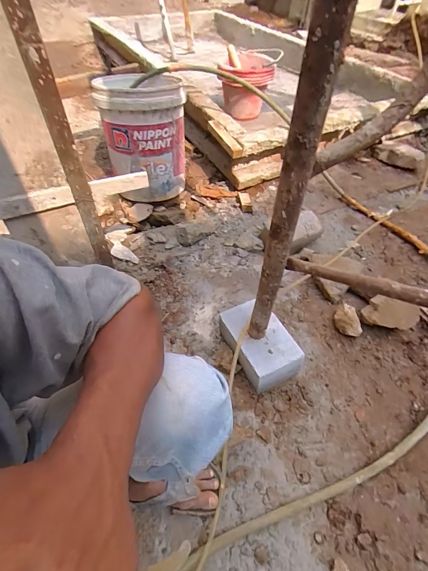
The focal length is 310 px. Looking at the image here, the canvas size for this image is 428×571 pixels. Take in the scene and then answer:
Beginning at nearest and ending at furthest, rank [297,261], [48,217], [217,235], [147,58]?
[297,261]
[48,217]
[217,235]
[147,58]

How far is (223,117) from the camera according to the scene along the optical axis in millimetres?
1169

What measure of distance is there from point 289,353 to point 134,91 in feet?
2.737

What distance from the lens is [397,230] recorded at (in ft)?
3.561

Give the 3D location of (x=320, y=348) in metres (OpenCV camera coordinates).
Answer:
(0.288, 0.169, 0.832)

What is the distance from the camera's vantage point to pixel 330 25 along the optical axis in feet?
0.994

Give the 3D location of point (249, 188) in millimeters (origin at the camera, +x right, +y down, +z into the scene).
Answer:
(145, -397, 1259)

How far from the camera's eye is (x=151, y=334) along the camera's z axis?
326 mm

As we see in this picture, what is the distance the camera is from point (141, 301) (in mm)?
344

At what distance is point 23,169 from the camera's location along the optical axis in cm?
60.3

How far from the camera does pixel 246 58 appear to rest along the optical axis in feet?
5.045

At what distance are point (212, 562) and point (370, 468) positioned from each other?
0.359 meters

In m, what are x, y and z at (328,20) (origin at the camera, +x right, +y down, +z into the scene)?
(0.112, -0.258, 0.300)

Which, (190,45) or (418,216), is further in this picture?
(190,45)

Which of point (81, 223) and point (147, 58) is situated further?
point (147, 58)

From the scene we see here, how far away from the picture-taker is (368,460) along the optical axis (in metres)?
0.660

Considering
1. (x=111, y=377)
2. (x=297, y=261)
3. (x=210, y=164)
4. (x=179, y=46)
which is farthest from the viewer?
(x=179, y=46)

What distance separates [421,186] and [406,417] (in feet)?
3.526

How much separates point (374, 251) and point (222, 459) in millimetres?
829

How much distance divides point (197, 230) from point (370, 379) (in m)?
0.666

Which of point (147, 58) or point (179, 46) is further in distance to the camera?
point (179, 46)

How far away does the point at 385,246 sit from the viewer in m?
1.059

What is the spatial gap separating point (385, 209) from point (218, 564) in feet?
4.123
